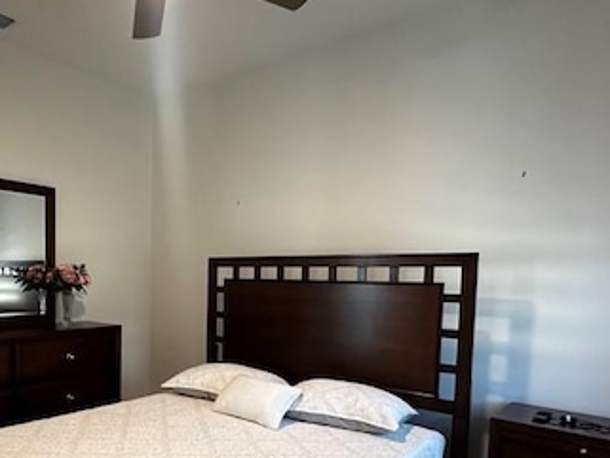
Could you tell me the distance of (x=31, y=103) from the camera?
3.34 metres

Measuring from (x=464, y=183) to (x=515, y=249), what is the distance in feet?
1.47

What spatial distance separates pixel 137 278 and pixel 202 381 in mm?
1570

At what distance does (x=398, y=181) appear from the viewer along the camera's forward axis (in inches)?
129

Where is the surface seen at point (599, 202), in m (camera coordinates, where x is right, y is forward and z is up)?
(1.30, 2.78, 0.08)

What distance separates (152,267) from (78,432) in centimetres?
233

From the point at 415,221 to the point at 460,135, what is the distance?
498 mm

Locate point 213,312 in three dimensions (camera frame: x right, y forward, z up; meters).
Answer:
(-0.65, 3.44, -0.59)

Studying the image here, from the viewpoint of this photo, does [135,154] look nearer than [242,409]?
No

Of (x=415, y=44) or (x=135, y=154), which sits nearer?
(x=415, y=44)

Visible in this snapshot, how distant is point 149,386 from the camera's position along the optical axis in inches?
159

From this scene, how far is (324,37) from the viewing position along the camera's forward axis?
11.4ft

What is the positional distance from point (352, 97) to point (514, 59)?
0.86 m

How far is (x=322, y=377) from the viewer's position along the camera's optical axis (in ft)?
9.70

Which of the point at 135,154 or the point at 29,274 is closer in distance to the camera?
the point at 29,274

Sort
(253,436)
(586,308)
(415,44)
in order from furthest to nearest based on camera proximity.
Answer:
(415,44)
(586,308)
(253,436)

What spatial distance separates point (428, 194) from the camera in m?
3.18

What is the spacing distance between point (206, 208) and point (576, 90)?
2333mm

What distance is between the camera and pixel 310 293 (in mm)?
3077

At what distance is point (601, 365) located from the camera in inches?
106

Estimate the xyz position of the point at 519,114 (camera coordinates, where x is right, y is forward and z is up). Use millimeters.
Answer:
(1019, 3015, 532)

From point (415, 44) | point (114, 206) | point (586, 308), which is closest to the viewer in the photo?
point (586, 308)

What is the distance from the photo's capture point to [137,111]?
4189 mm
